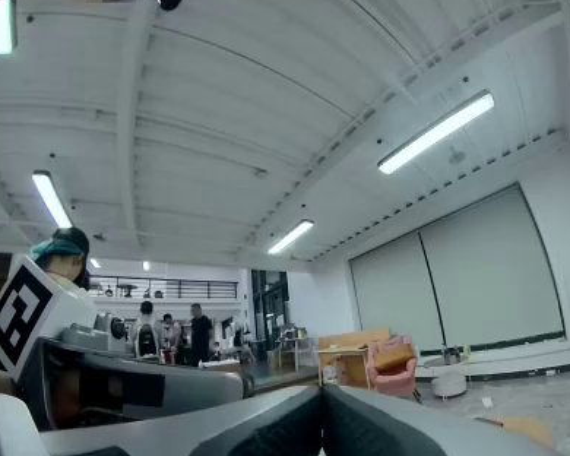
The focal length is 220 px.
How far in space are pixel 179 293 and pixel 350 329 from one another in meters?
6.081

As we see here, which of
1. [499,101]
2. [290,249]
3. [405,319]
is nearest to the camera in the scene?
[499,101]

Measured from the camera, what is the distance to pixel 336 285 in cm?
482.1

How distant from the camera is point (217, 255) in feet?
15.096

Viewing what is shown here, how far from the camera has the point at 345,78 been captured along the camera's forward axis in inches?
67.70

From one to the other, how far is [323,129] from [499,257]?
3000 mm

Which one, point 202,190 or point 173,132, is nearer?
point 173,132

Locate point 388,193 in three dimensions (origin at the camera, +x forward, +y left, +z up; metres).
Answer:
(3.217, -1.562, 0.581)

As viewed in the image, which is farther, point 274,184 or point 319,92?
point 274,184

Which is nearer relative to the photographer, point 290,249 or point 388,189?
point 388,189

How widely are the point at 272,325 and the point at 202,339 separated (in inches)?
119.91

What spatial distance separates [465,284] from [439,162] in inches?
74.51

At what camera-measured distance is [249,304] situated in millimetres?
7712

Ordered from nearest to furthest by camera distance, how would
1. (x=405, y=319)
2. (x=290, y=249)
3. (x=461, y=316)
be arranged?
(x=461, y=316)
(x=405, y=319)
(x=290, y=249)

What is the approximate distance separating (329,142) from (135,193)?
2419 millimetres

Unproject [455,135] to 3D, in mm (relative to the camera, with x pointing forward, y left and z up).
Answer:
(2138, -1929, 1213)

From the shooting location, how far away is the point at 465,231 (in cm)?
283.0

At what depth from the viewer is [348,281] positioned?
4632mm

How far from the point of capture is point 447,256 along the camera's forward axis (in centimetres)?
299.3

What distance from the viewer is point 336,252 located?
5.035m

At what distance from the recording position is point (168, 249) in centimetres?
413.9

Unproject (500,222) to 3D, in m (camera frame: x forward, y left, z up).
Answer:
(2.385, -3.139, 0.254)

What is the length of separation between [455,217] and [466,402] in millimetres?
2824
